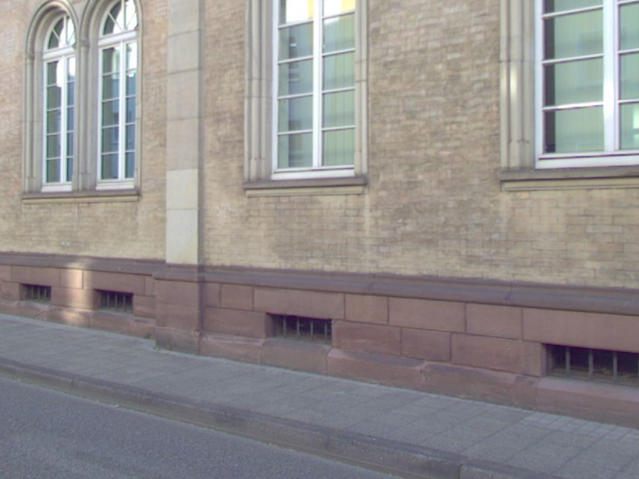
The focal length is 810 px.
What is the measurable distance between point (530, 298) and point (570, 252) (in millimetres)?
458

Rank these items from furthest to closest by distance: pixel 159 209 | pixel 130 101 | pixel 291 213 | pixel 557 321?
pixel 130 101 > pixel 159 209 > pixel 291 213 > pixel 557 321

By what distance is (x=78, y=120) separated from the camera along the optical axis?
10.7 m

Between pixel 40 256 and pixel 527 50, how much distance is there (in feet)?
25.0

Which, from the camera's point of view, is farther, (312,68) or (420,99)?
(312,68)

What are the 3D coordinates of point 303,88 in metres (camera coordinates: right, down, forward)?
(-0.19, -1.61, 8.82)

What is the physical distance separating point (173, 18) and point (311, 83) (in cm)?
175

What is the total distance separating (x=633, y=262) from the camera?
19.8 ft

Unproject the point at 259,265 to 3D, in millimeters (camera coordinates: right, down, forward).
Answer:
(-627, 257, 8307)

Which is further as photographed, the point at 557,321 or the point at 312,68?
the point at 312,68

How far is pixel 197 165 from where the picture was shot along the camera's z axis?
8728 mm

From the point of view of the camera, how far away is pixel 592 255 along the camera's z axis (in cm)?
621

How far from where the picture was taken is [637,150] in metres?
6.21

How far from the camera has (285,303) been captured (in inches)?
313

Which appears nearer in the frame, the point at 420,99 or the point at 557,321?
the point at 557,321

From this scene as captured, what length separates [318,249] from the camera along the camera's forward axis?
25.6 feet

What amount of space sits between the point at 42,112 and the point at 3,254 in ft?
7.25

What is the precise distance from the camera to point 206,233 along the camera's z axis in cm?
879

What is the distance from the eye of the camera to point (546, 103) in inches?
261

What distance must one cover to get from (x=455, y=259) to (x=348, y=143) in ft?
6.70

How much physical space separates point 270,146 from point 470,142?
2.35 meters

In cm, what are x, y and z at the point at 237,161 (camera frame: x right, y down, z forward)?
(-88, -80, 847)

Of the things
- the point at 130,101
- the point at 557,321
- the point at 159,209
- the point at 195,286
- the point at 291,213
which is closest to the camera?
the point at 557,321
